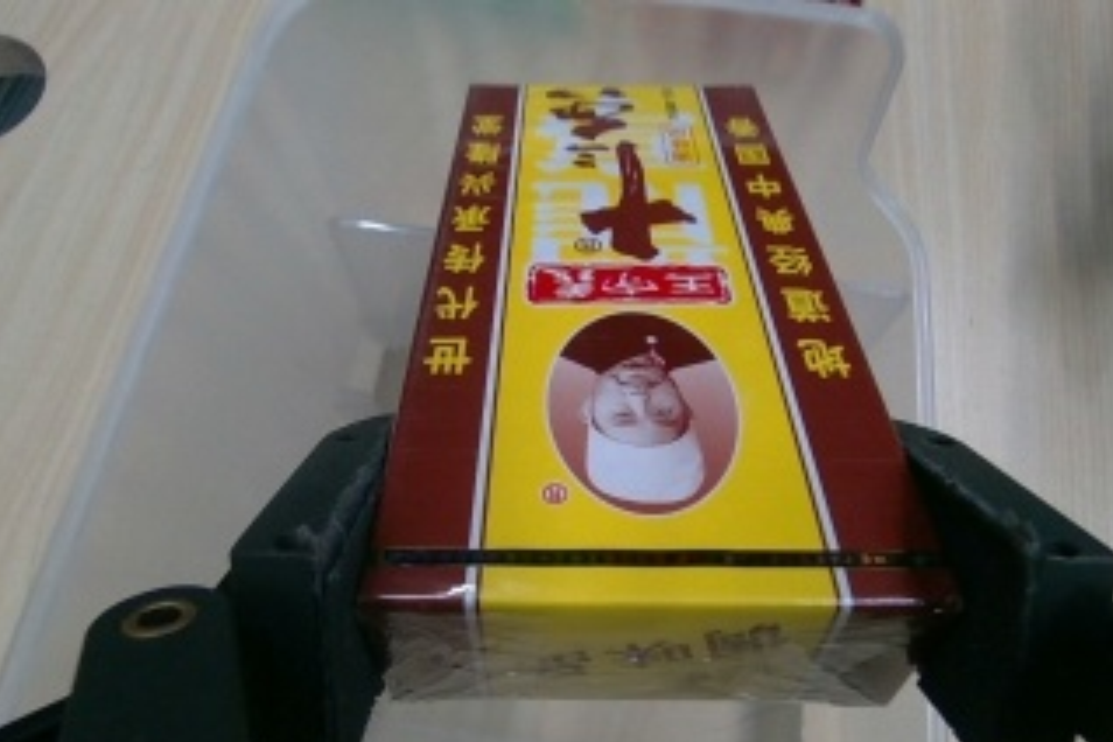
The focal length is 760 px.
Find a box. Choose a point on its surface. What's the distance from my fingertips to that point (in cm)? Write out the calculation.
Where the fingertips would meet: pixel (631, 471), depth ~ 11.4 cm
Box: pixel (652, 523), depth ~ 7.9 cm
Forward = object depth - fingertip depth = 7.9 - 11.4 = -3.5 cm
Right of the fingertips ~ -0.1 cm
Down from the fingertips ~ 0.3 cm
Straight-line distance = sqrt(forward**2 + right**2 + down**2) = sqrt((-3.5)**2 + (-0.1)**2 + 0.3**2) = 3.5 cm
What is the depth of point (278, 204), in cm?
15.4
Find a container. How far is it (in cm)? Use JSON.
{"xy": [264, 362], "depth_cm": 15.7}
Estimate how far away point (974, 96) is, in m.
0.259
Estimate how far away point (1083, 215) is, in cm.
24.3
